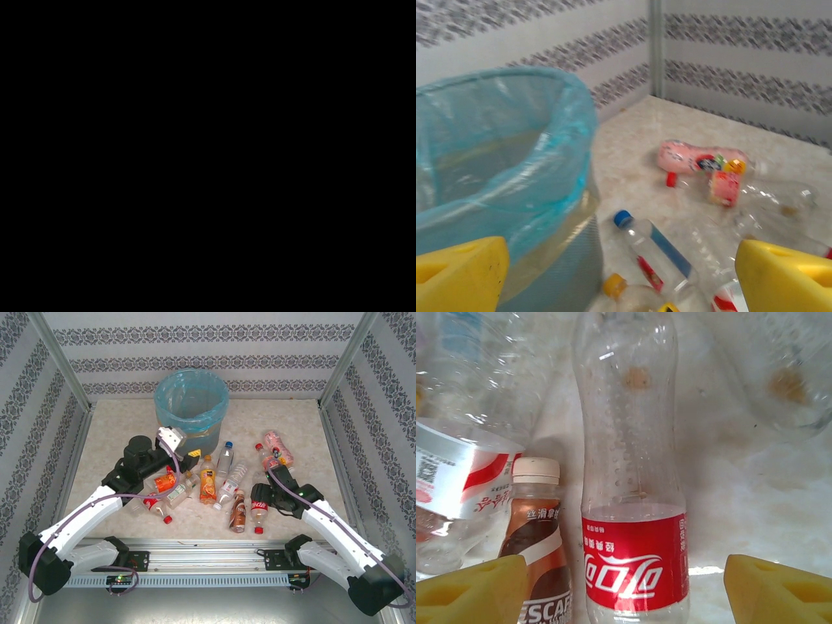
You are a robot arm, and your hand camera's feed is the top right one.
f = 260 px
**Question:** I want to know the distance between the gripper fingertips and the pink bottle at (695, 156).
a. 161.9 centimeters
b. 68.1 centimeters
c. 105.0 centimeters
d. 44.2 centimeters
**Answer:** d

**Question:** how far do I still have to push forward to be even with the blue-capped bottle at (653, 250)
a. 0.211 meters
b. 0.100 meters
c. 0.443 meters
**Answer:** a

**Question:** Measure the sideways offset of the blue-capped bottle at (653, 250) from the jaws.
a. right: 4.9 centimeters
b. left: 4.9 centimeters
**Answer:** a

